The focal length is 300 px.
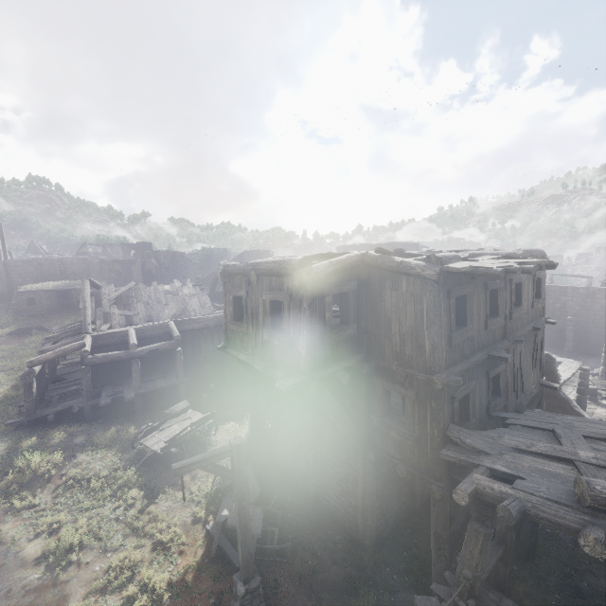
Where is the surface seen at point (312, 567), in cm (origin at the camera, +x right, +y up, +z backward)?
(29, -780, -893)

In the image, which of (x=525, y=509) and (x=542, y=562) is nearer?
(x=525, y=509)

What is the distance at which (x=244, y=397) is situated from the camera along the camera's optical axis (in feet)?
65.8

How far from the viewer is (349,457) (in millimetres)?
9789

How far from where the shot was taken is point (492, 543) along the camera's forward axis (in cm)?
765

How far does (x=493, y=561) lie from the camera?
7.25 metres

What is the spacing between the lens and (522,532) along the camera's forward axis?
9.53 meters

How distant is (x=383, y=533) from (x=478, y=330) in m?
7.30

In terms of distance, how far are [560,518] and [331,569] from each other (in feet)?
22.2

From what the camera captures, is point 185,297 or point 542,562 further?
point 185,297

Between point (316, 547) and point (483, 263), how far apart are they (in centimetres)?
983

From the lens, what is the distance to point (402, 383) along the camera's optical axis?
8.27 metres

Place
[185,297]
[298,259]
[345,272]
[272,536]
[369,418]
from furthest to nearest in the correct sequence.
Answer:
[185,297], [272,536], [369,418], [345,272], [298,259]

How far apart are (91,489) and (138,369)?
6.61 metres

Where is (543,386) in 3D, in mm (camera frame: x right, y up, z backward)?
(10367, -3619, -13086)

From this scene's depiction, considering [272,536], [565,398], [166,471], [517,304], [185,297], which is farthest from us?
[185,297]

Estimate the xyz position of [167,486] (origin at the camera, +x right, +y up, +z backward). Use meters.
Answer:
(-5.26, -7.09, -11.73)

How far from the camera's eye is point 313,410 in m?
10.9

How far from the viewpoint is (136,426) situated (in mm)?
15219

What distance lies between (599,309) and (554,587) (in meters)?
31.9

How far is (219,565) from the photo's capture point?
8875 mm

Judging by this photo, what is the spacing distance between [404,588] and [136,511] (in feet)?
28.7

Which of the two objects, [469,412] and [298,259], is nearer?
[298,259]
